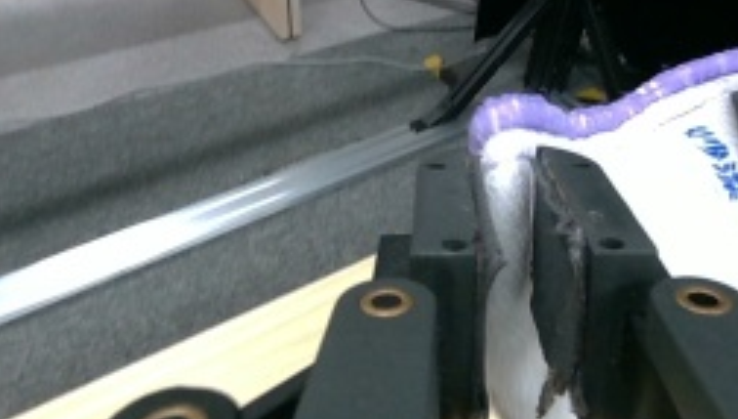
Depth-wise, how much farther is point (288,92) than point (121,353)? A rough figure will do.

0.4 m

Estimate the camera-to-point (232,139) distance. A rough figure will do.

1.4 m

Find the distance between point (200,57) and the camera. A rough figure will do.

1.5 m

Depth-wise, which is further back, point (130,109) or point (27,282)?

point (130,109)

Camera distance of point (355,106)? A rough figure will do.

1.4 m

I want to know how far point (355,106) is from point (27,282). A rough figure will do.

0.7 m

